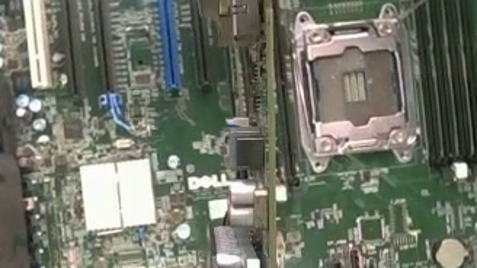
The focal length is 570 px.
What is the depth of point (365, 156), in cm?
37.1
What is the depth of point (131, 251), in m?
0.367
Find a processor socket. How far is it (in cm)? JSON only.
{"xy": [354, 88], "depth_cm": 36.8}
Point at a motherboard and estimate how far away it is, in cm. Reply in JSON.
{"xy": [124, 102], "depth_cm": 36.6}
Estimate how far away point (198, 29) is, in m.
0.361
